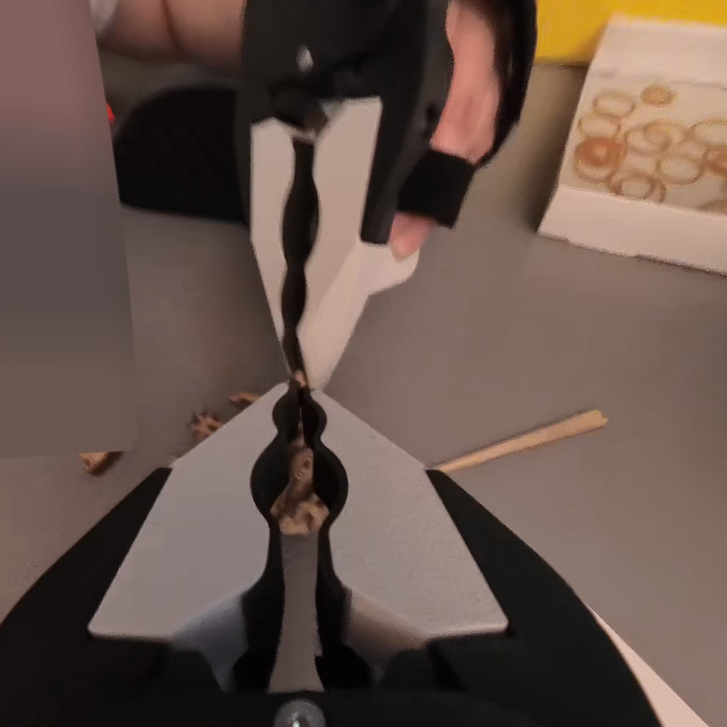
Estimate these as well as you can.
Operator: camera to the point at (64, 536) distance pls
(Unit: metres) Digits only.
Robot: 0.192
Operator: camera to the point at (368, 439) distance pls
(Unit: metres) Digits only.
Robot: 0.104
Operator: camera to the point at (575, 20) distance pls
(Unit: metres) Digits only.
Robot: 0.383
